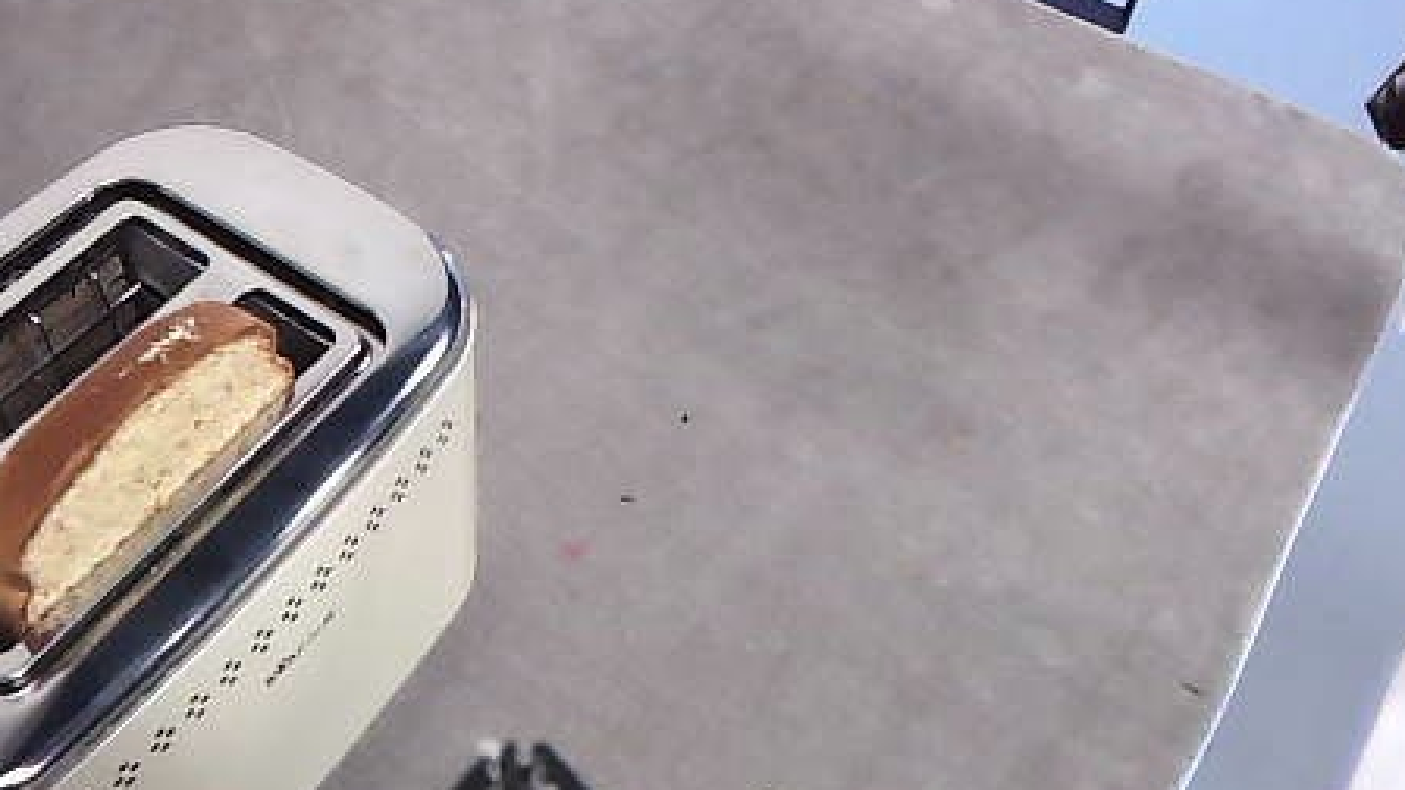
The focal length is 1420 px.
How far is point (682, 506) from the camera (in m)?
0.630
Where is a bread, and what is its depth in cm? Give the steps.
Pixel: (192, 387)
Edge pixels: (59, 399), (173, 516)
Size in pixels = √((173 - 59)² + (516 - 399)²) = 163 px
Physical size ≈ 4.6 cm
Depth = focal length × physical size / size in pixels = 1420 × 4.6 / 163 = 40.1 cm
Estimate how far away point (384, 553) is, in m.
0.468
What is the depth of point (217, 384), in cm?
39.6
